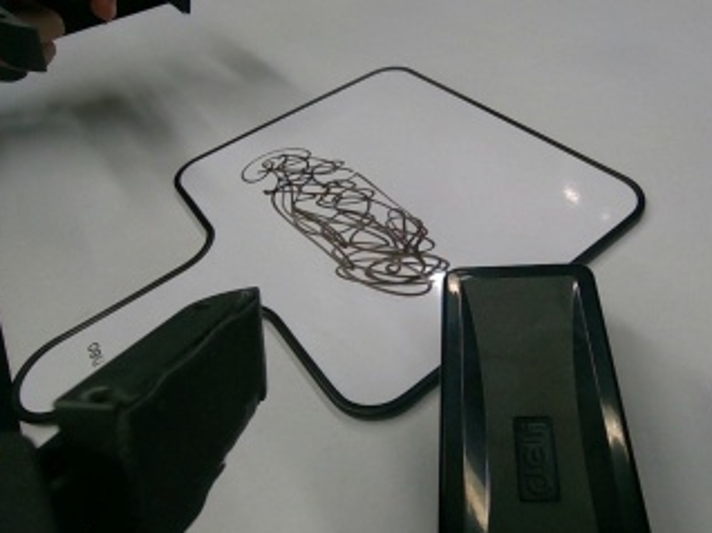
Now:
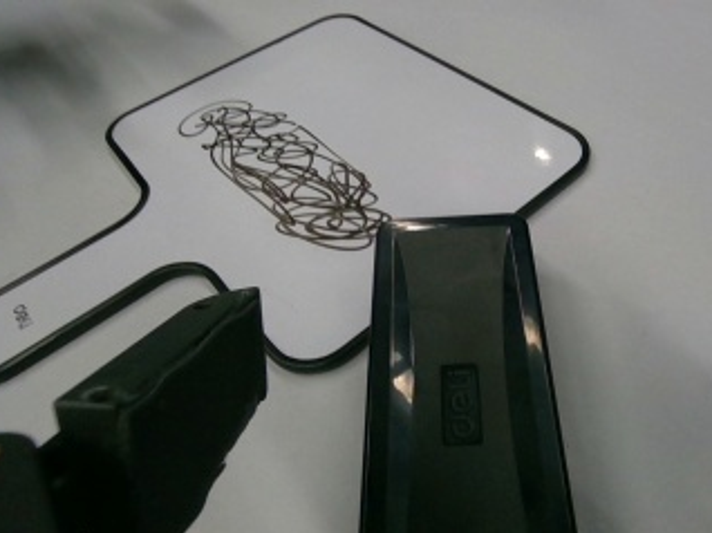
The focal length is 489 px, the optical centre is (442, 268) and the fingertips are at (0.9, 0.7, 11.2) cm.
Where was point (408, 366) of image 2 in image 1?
[480, 416]
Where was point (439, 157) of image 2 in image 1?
[495, 205]
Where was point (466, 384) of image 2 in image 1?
[541, 437]
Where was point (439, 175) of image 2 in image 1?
[496, 223]
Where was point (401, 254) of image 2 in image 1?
[469, 302]
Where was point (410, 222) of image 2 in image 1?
[476, 271]
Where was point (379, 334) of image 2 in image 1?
[450, 384]
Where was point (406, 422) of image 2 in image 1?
[481, 475]
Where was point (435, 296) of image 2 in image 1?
[505, 346]
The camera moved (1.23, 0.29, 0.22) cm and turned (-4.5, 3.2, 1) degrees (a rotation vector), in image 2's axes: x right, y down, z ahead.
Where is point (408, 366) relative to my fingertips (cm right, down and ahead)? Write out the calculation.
Same point in image 1: (480, 416)
Lens distortion: small
With the camera's turn undone = (480, 416) rotated by (4.5, -3.2, -1) degrees = (454, 374)
Parallax in x = 454 - 408 = 46 px
Pixels from centre = 454 - 442 = 12 px
Depth = (focal length * move right - pixels from centre * move ahead) / parallax = (489 * 1.23 - 12 * 0.22) / 46 = (601.47 - 2.64) / 46 = 598.83 / 46 = 13.0 cm
Right of the camera = (x - centre x) * depth / focal length = (408 - 442) * 13.0 / 489 = -0.9 cm
Down from the camera = (y - centre y) * depth / focal length = (366 - 268) * 13.0 / 489 = 2.6 cm
From the fingertips = (right, down, depth) - fingertips = (-0.9, 2.6, 13.0) - (0.9, 0.7, 11.2) = (-1.8, 1.9, 1.8) cm
Is that point where the fingertips would close? no
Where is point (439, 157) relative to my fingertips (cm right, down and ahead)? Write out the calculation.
Same point in image 1: (495, 205)
Lens distortion: small
With the camera's turn undone = (495, 205) rotated by (4.5, -3.2, -1) degrees = (467, 165)
Parallax in x = 467 - 439 = 28 px
Pixels from centre = 467 - 442 = 25 px
Depth = (focal length * move right - pixels from centre * move ahead) / parallax = (489 * 1.23 - 25 * 0.22) / 28 = (601.47 - 5.5) / 28 = 595.97 / 28 = 21.3 cm
Right of the camera = (x - centre x) * depth / focal length = (439 - 442) * 21.3 / 489 = -0.1 cm
Down from the camera = (y - centre y) * depth / focal length = (157 - 268) * 21.3 / 489 = -4.8 cm
From the fingertips = (right, down, depth) - fingertips = (-0.1, -4.8, 21.3) - (0.9, 0.7, 11.2) = (-1.0, -5.5, 10.1) cm
Is that point where the fingertips would close? no
